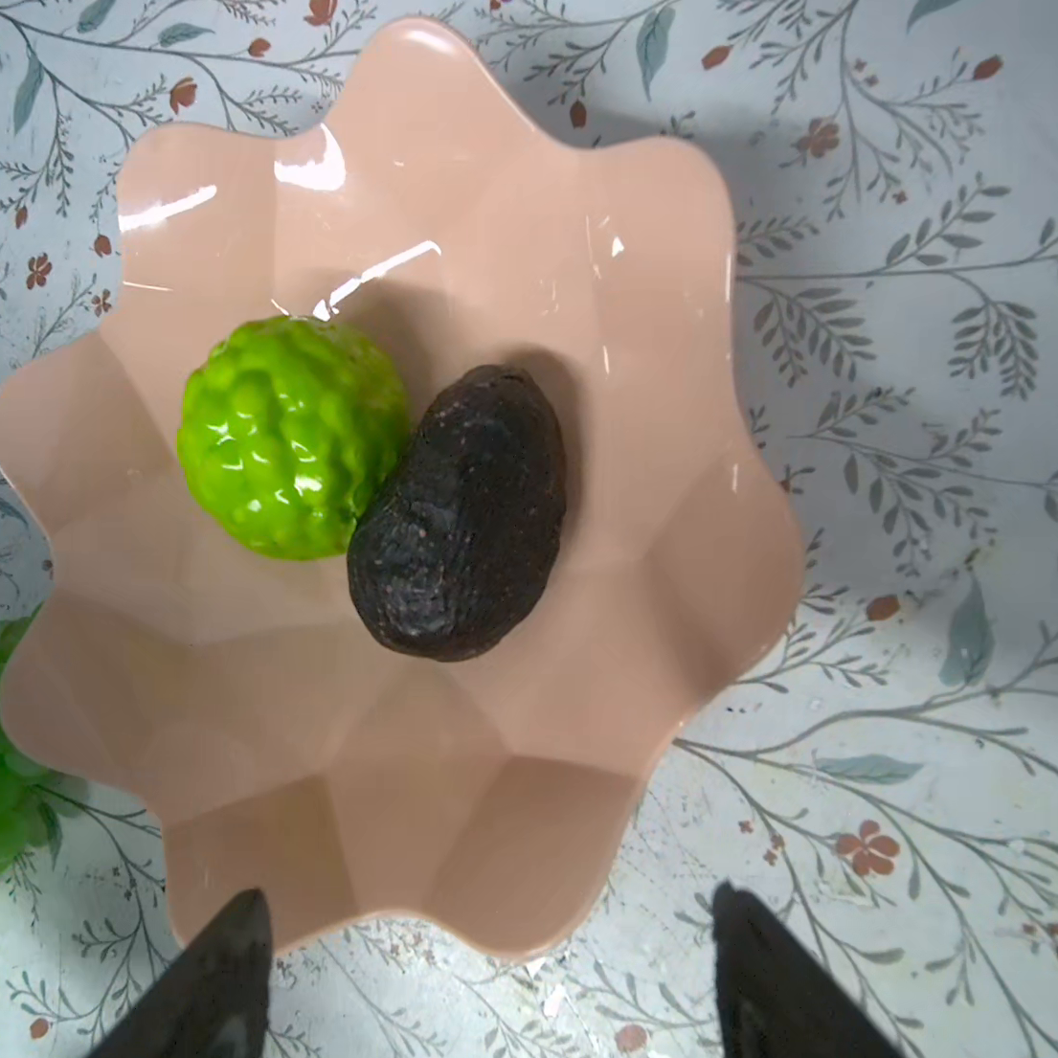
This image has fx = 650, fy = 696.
Going to the bumpy green ball after the avocado, would the gripper head left or right? -> Left
Suppose the picture is shown in a mirror. Does the bumpy green ball then appear on the right? -> Yes
